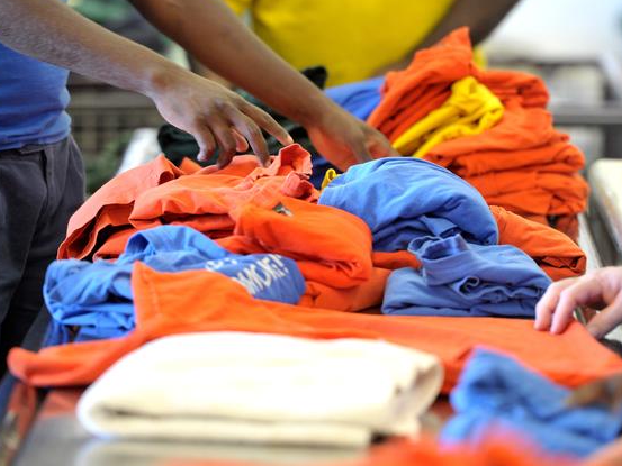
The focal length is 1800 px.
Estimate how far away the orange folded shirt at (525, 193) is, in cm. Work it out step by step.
Edges: (469, 183), (588, 184)
True span ~ 15.3 cm
Apparent span = sqrt((588 - 469)**2 + (184 - 183)**2) = 119 px
Distance from the camera = focal length * true span / apparent span = 1800 * 15.3 / 119 = 231.4 cm
